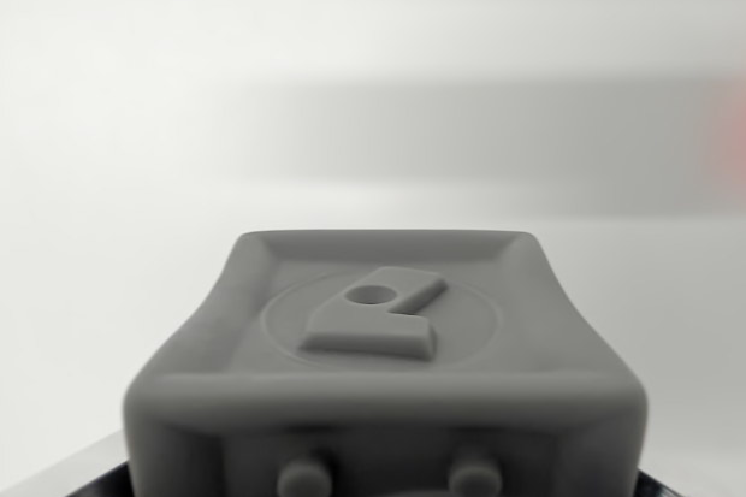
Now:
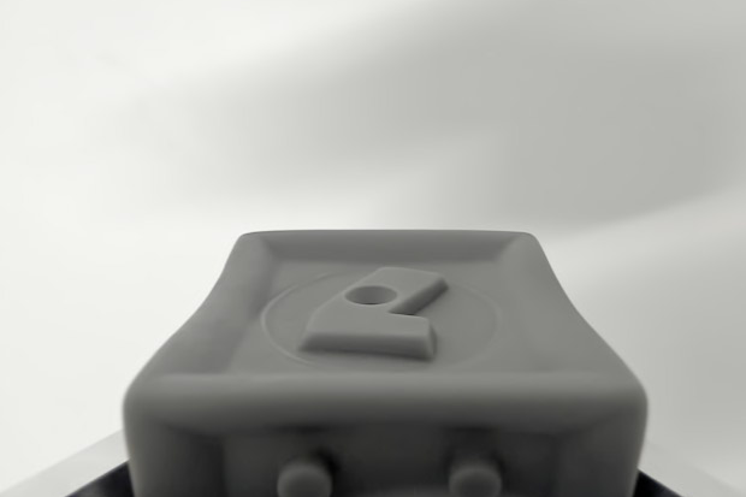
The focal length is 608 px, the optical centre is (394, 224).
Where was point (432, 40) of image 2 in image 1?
[164, 104]
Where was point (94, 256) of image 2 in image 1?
out of view
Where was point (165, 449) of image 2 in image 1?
on the gripper
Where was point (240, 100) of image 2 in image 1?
[6, 103]
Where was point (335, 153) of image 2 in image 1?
[73, 164]
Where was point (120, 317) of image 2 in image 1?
out of view
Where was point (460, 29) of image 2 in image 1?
[186, 102]
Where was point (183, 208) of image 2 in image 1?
out of view
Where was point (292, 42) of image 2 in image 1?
[56, 73]
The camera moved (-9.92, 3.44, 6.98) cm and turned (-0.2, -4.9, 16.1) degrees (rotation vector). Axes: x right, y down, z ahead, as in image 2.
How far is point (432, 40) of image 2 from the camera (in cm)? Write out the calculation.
Match in image 1: (164, 104)
Lens distortion: small
Corrected for the turn = (164, 104) rotated by (0.2, 4.9, -16.1) degrees = (197, 165)
Disparity in x = 197 - 432 = -235 px
Pixels from centre = 197 - 394 = -197 px
Depth = (focal length * move right - pixels from centre * move ahead) / disparity = (608 * (-9.92) - (-197) * 6.98) / (-235) = (-6031.36 - (-1375.06)) / (-235) = -4656.3 / (-235) = 19.8 cm
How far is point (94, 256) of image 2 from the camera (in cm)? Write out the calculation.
Match in image 1: out of view, so can't triangulate
Depth ≈ 22.4 cm
